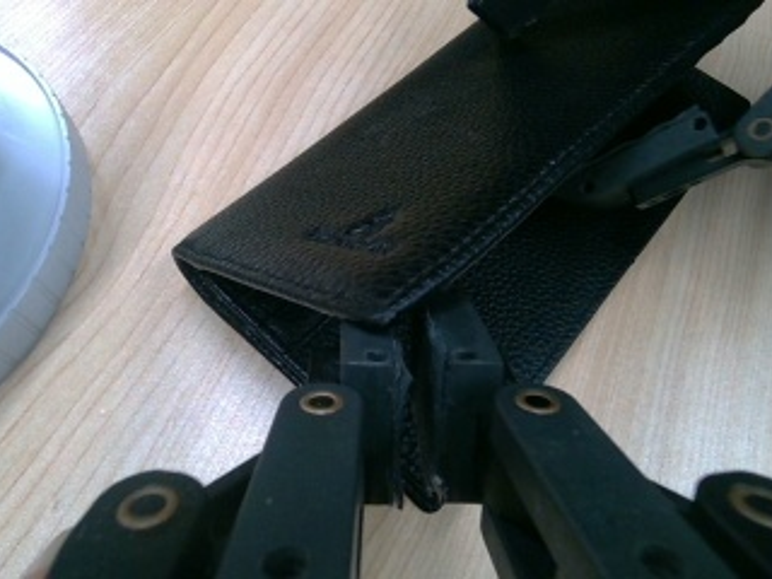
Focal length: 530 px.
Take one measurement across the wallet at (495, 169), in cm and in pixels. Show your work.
True size ≈ 9.5 cm
Edge pixels: (419, 67), (597, 308)
Size in pixels = √((597 − 419)² + (308 − 67)²) = 300 px
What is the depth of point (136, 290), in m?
0.156
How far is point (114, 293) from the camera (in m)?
0.155
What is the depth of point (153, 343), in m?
0.148
